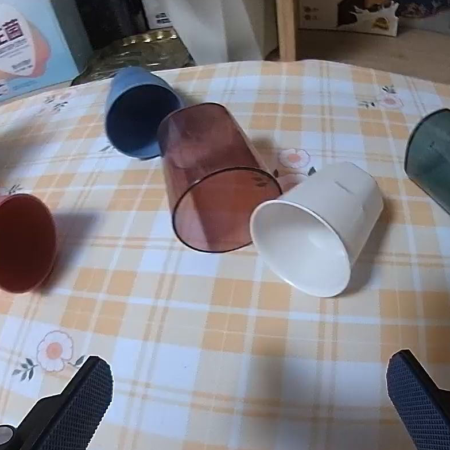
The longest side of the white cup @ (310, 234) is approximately 8.0 centimetres.
